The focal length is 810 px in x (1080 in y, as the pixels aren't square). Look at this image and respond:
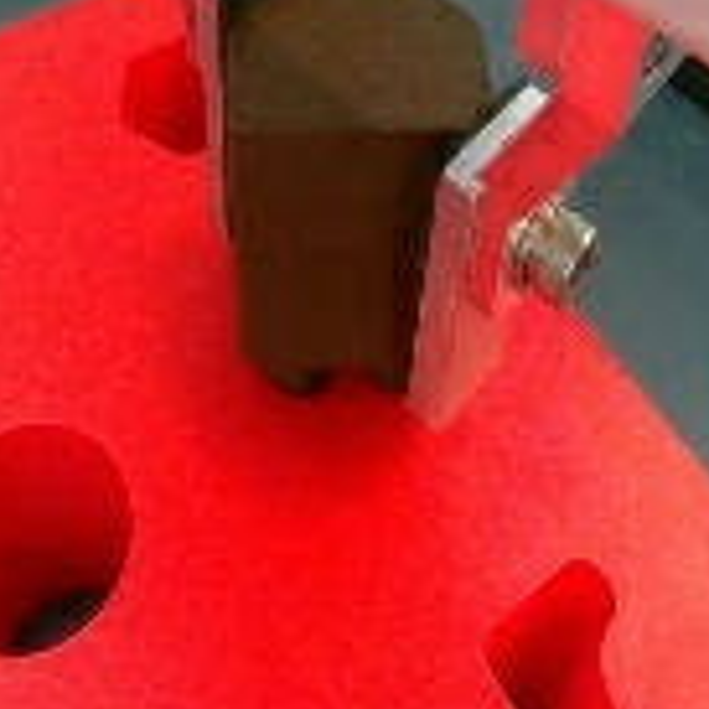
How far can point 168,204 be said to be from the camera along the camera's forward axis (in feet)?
0.58

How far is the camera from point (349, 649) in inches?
5.17

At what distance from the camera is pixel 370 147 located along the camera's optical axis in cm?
11.9

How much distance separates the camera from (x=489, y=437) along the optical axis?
0.515ft

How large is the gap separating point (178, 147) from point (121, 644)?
0.12 m

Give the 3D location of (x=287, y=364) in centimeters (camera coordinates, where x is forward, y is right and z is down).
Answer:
(14.1, -1.2, 0.1)

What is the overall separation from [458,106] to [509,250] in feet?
0.06

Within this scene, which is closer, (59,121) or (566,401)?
(566,401)

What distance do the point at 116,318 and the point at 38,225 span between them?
2.7cm

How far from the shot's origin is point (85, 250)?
16.8 centimetres

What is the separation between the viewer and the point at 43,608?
0.17m

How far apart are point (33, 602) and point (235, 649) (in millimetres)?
65

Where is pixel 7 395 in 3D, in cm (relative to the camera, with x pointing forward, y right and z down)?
(14.8, -6.5, 0.6)

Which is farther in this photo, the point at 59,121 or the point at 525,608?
the point at 59,121

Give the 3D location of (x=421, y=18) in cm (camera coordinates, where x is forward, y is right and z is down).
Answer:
(13.2, 1.0, -4.0)

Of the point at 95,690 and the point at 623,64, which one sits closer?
the point at 623,64

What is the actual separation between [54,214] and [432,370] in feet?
0.30

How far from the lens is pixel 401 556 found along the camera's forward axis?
0.14 metres

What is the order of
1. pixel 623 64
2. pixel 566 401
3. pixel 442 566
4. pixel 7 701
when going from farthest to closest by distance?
pixel 566 401
pixel 442 566
pixel 7 701
pixel 623 64

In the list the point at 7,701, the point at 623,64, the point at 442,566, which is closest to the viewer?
the point at 623,64

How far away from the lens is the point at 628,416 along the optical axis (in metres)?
0.16

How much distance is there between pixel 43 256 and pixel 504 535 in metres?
0.10

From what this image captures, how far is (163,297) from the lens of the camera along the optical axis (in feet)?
0.54
